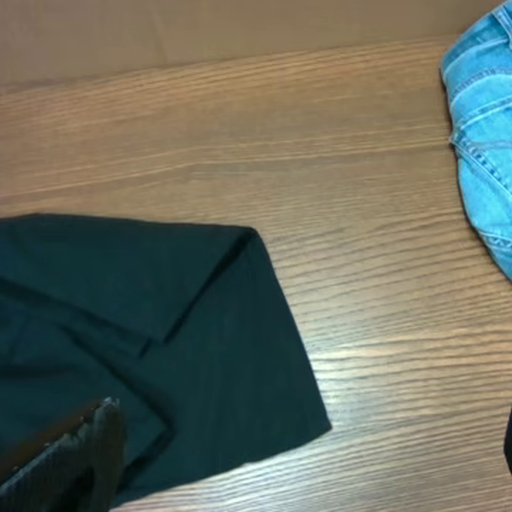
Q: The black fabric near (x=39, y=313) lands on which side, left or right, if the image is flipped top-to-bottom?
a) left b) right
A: a
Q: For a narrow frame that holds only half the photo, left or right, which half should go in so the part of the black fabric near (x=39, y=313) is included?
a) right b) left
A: b
